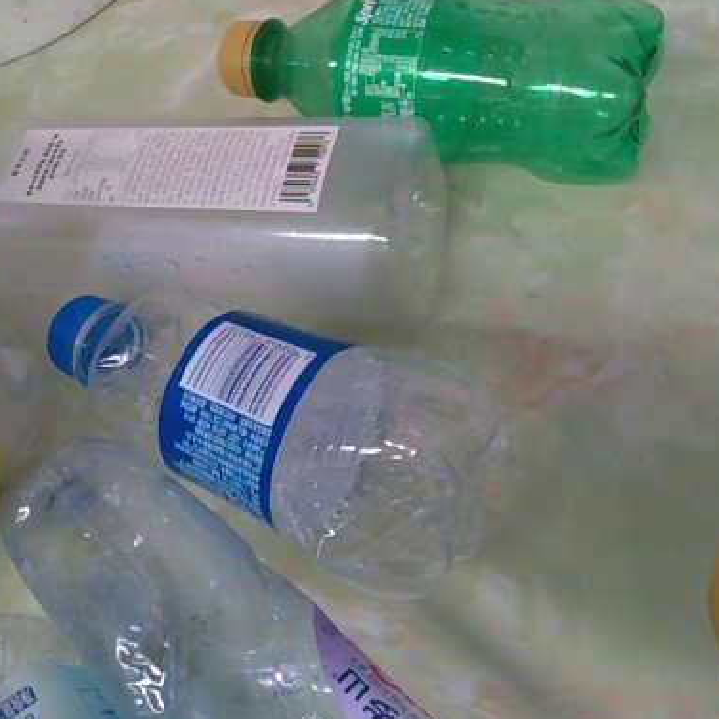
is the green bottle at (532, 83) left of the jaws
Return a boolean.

False

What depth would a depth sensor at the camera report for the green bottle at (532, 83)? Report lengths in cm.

23.1 centimetres

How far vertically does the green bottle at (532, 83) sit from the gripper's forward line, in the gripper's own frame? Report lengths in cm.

Up: 3.2 centimetres

